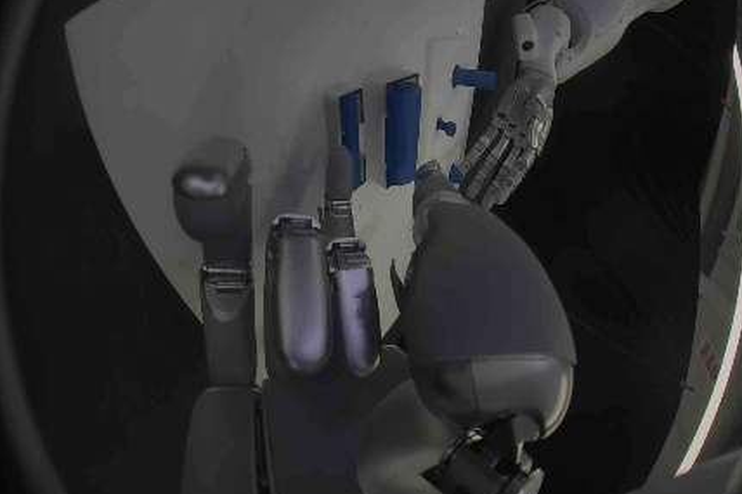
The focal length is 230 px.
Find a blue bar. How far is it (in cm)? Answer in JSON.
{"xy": [403, 97], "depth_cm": 18.0}
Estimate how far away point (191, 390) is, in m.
0.136
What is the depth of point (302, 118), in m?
0.145
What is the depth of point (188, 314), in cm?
12.1
